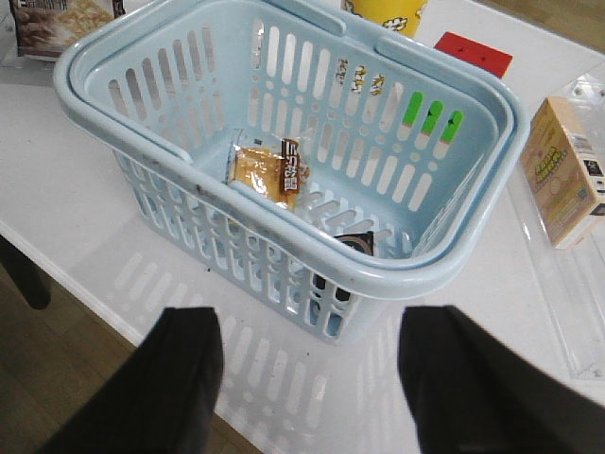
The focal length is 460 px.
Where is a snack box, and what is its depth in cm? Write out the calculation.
Location: (561, 165)
Opposite edges: (529, 183), (598, 158)
Apparent size = sqrt((598 - 529)**2 + (183 - 158)**2) = 73 px
Actual size ~ 8.3 cm
Depth = focal length * actual size / apparent size = 460 * 8.3 / 73 = 52.3 cm
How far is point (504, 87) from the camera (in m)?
0.364
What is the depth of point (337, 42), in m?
0.412
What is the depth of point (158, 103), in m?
0.446
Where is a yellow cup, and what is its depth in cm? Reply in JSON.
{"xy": [400, 16], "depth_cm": 53.7}
